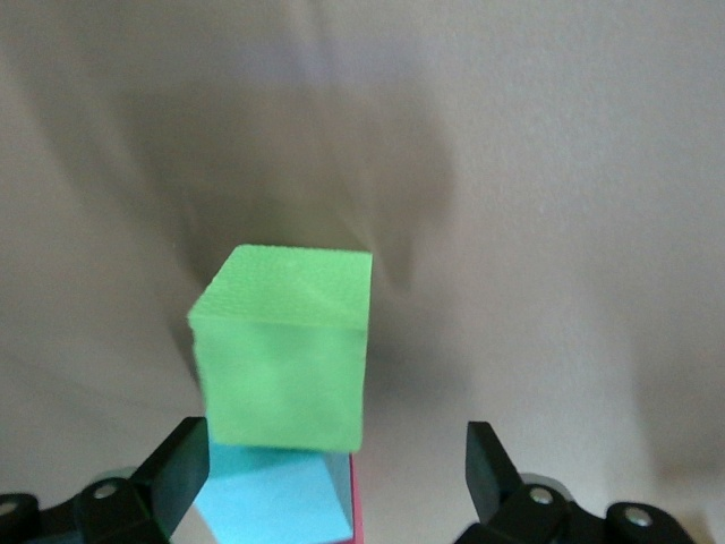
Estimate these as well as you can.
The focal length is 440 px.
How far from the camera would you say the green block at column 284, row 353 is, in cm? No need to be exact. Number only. 15
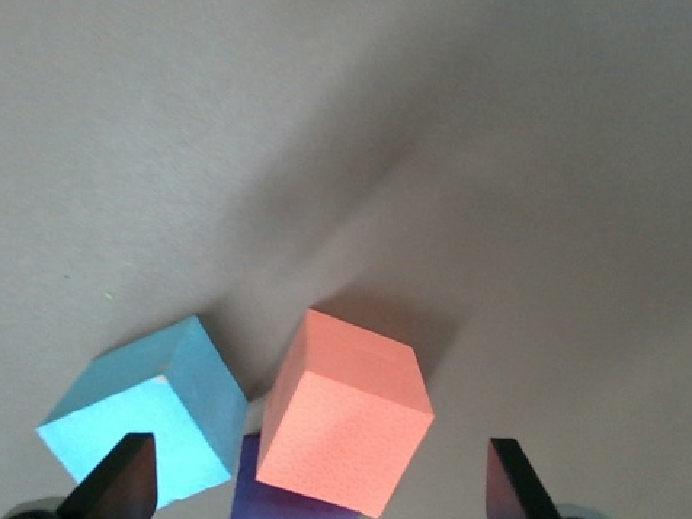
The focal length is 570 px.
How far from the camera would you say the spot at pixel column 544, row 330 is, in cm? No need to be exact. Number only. 30
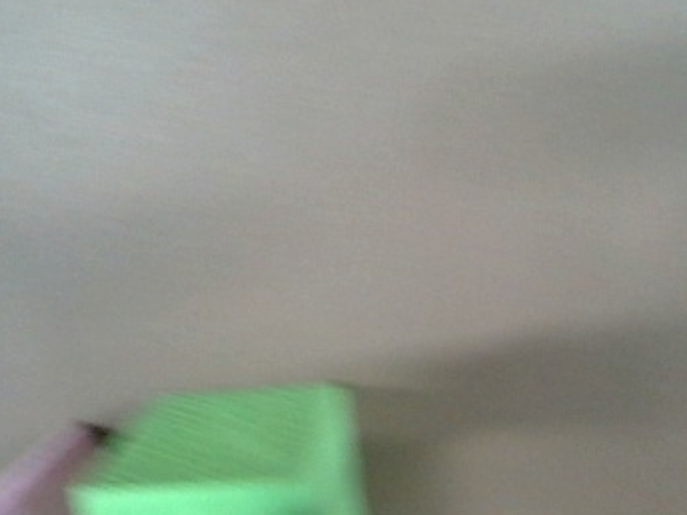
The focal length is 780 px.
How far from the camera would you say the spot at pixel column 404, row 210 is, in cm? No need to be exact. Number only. 23
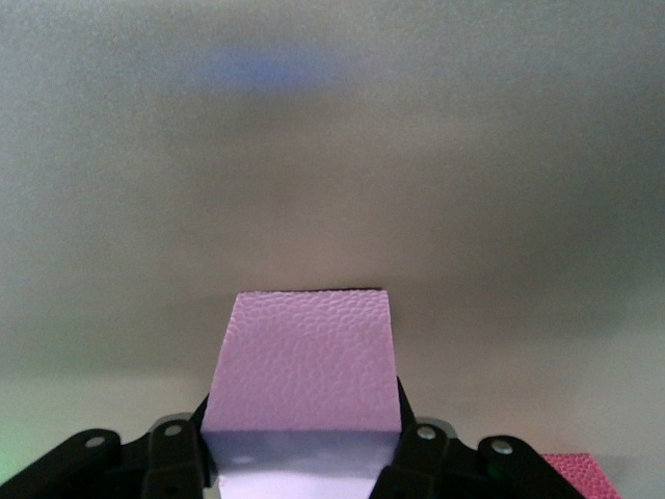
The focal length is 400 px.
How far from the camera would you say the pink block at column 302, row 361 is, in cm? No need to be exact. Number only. 13
